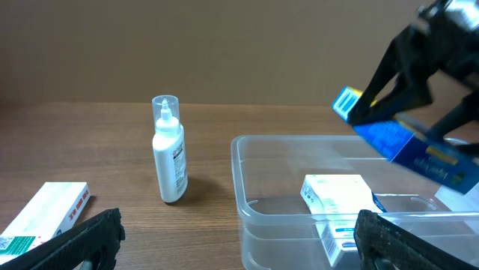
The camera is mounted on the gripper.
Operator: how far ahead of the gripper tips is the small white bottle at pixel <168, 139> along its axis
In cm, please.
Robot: Close to 18.4cm.
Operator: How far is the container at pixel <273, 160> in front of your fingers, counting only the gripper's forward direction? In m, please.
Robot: Roughly 0.199m ahead of the tips.
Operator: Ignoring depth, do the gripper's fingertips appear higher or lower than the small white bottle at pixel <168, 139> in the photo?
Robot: The gripper's fingertips are lower in the photo.
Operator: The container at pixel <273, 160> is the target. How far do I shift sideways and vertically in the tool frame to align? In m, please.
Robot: It's 0.043m to the right and 0.095m down in the gripper's frame.
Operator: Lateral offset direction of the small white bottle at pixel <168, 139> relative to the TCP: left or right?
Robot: The answer is left.
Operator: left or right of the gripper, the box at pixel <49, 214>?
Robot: I'd say left.
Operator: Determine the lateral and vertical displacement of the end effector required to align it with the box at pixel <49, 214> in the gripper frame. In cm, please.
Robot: To line the gripper up with the box at pixel <49, 214> in its own frame, it should move 21.6cm to the left and 12.8cm down.
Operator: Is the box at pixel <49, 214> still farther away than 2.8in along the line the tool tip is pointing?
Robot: Yes
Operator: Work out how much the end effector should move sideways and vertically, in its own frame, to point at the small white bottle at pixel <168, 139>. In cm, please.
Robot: Shift 8.4cm to the left and 5.8cm down.
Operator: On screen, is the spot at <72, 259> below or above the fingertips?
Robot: In the camera image, the spot at <72, 259> is below the fingertips.
